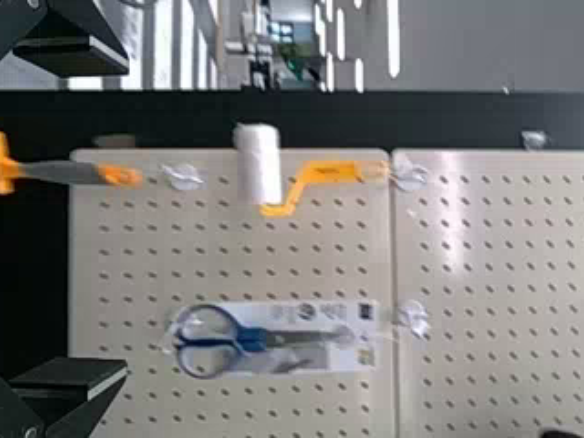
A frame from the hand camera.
How far back from the lens is the roller at column 260, row 165? Give it in cm. Return JSON.
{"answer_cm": 40.0}
From where the camera is, is the point at column 407, row 59 the more distant one compared to the point at column 435, row 296? Return JSON.
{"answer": true}
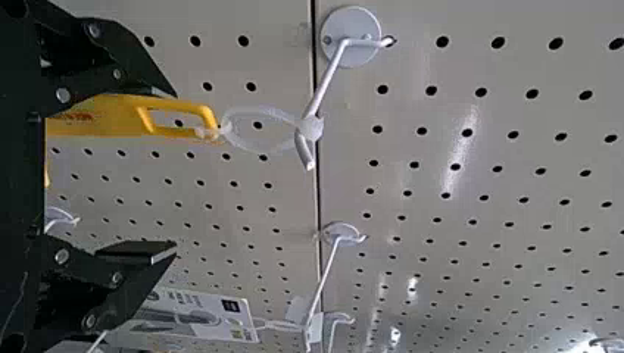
How far back from the lens is the point at column 275, row 294? Give it in cm. Return JSON.
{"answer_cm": 38.6}
From where the camera is, is the white hook at column 352, row 36 the more distant one compared to the yellow handle at column 125, row 118? Return JSON.
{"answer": true}
